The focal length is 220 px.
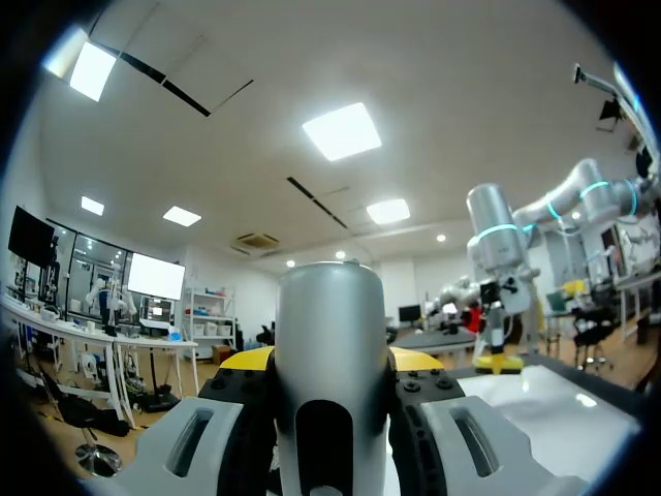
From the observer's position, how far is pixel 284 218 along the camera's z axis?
351.8cm

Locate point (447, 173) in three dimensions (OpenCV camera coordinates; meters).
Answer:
(1.457, -1.078, 2.439)

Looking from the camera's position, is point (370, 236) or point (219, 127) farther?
point (370, 236)

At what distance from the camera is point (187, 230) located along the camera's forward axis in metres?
3.552

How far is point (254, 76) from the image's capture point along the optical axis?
3.927ft

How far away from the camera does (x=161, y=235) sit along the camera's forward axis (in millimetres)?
3557

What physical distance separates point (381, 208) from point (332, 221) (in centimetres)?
91.8

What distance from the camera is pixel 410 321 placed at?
4.619m

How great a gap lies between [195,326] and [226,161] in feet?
10.605

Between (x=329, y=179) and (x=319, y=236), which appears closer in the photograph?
(x=329, y=179)

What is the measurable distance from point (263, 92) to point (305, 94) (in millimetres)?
350

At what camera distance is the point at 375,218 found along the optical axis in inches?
140.75

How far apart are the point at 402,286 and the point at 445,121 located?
3.860 metres

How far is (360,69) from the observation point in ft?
4.018

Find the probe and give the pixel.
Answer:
(331, 342)

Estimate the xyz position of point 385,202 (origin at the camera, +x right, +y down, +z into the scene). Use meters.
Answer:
(0.748, -0.805, 3.149)

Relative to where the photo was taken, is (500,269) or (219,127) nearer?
(500,269)

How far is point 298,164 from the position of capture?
2.322 m
